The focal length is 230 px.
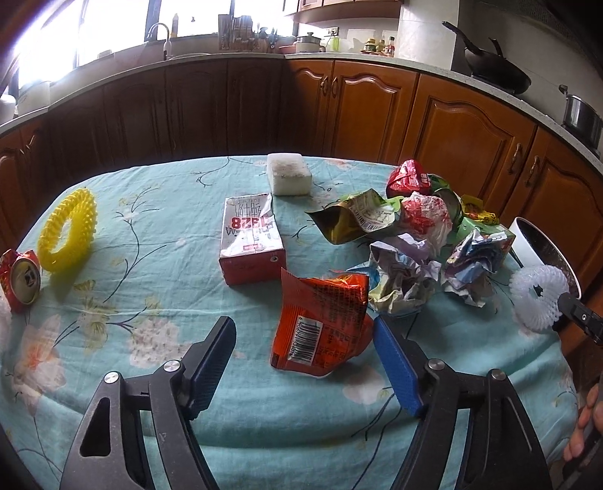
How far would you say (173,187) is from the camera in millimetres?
302

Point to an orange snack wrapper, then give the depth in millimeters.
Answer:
(320, 326), 137 millimeters

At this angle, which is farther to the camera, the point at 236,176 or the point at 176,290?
the point at 236,176

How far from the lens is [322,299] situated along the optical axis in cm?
12.7

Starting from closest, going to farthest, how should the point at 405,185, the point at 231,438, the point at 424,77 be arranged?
the point at 231,438, the point at 405,185, the point at 424,77

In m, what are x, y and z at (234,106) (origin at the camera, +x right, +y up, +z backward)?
(-0.382, 0.852, -1.100)

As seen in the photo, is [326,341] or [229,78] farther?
[229,78]

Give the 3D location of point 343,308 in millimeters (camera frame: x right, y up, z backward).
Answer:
(22, -27, -125)

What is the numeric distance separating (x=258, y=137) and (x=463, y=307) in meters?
1.436

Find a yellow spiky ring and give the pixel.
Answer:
[68,232]

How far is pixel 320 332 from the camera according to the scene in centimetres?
13.7

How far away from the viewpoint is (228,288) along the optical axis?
18.6 cm

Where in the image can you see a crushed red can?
[21,277]

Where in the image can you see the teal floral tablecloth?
(158,234)

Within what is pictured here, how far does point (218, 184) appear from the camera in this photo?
0.309 metres

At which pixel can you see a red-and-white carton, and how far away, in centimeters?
(251, 241), 18.2 centimeters

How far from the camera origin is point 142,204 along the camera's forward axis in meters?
0.267

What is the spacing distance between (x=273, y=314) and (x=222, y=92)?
4.327 ft

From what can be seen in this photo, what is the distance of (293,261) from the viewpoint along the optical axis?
0.213m

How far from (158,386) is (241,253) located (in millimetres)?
122

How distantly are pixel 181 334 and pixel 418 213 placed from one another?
0.774 feet

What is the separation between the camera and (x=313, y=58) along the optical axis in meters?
0.905

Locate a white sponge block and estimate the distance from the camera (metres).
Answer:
(288, 173), 0.279 metres
